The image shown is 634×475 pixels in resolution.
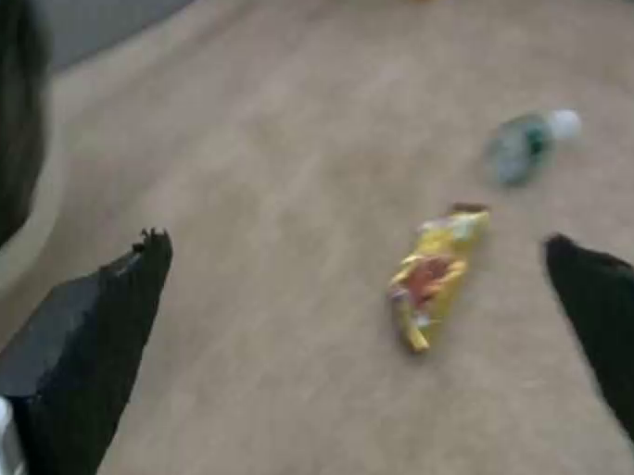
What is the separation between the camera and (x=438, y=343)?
0.496m

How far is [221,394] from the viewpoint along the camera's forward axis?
45.6 cm

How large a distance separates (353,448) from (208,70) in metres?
0.567

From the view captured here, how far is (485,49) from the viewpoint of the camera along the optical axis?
86.5cm

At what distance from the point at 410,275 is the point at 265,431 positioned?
0.702ft

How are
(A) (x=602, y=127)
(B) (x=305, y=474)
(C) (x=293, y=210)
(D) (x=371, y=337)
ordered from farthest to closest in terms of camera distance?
(A) (x=602, y=127), (C) (x=293, y=210), (D) (x=371, y=337), (B) (x=305, y=474)

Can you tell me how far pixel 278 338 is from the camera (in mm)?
495

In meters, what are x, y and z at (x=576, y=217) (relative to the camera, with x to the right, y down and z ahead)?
(0.359, -0.021, 0.614)

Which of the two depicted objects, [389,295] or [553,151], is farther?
[553,151]

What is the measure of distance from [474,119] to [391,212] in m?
0.233

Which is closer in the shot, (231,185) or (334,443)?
(334,443)

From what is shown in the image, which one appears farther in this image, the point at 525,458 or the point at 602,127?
the point at 602,127

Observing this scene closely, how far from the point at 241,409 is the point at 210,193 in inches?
10.09

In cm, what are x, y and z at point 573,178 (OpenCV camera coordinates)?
(37.9, -6.6, 65.9)

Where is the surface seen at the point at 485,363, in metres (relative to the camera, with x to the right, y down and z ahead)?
(0.183, 0.102, 0.483)

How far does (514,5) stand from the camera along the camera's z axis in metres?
0.975

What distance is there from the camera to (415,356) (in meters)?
0.487

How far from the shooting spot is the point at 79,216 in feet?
1.930

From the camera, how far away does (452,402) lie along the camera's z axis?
0.457 metres

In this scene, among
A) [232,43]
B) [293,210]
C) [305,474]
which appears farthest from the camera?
[232,43]

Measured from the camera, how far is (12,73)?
284 mm

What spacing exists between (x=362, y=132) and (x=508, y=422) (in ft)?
1.275

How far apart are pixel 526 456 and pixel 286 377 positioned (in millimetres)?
242
